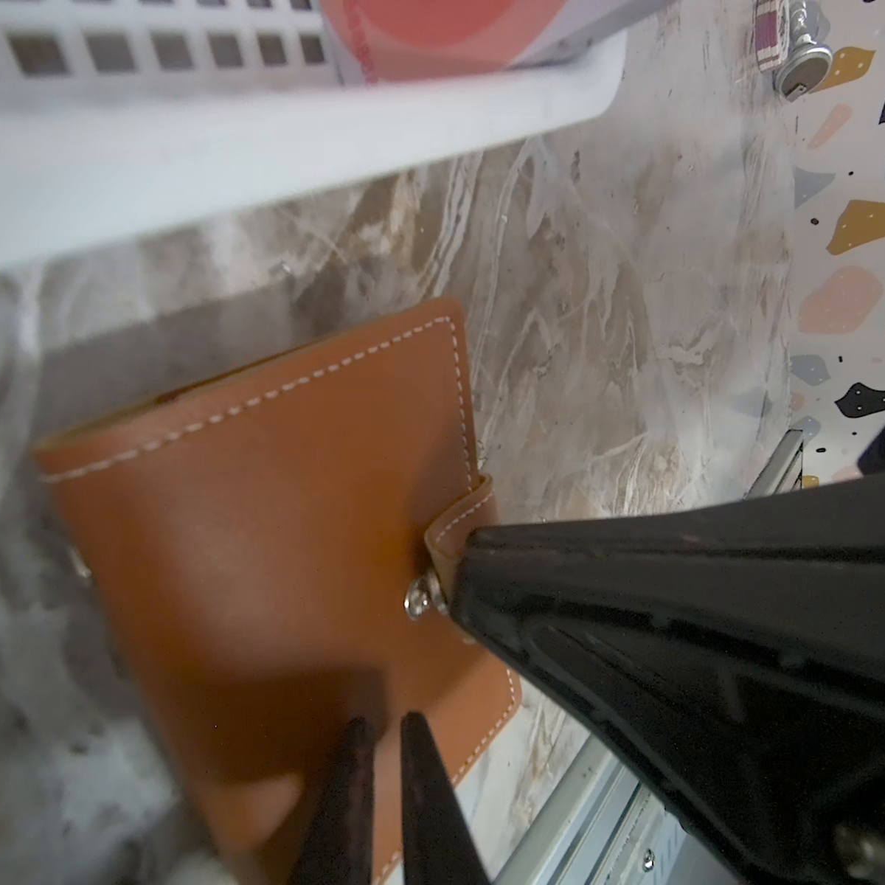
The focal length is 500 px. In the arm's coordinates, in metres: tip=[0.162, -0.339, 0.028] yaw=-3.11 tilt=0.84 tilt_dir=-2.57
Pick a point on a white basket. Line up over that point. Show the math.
White basket: pixel (146, 153)
Spot straight below the gripper: (319, 710)
Offset right in the picture ≈ -0.048 m
Offset up in the picture ≈ 0.078 m
Picture right, in the arm's axes = (cos(yaw), sin(yaw)) = (cos(-3.11), sin(-3.11)) = (-1.000, -0.032)
Picture up, in the arm's axes = (-sin(yaw), cos(yaw)) = (0.032, -1.000)
Move = offset right × picture right + offset up × picture up = -0.048 × (-1.000, -0.032) + 0.078 × (0.032, -1.000) = (0.050, -0.076) m
Goal = tip + move = (0.162, -0.339) + (0.050, -0.076) = (0.212, -0.415) m
Length of the move = √(0.050² + (-0.076)²) = 0.091 m
Lined up before moving (within 0.02 m)? 0.091 ≥ 0.02, so no
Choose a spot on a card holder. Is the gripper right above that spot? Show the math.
Card holder: pixel (270, 552)
Spot straight below the gripper: (319, 710)
Offset right in the picture ≈ -0.022 m
Offset up in the picture ≈ 0.039 m
Picture right, in the arm's axes = (cos(yaw), sin(yaw)) = (cos(-3.11), sin(-3.11)) = (-1.000, -0.032)
Picture up, in the arm's axes = (-sin(yaw), cos(yaw)) = (0.032, -1.000)
Move = offset right × picture right + offset up × picture up = -0.022 × (-1.000, -0.032) + 0.039 × (0.032, -1.000) = (0.023, -0.038) m
Goal = tip + move = (0.162, -0.339) + (0.023, -0.038) = (0.185, -0.377) m
Length of the move = √(0.023² + (-0.038)²) = 0.044 m
Lined up (within 0.02 m)? 0.044 ≥ 0.02, so no
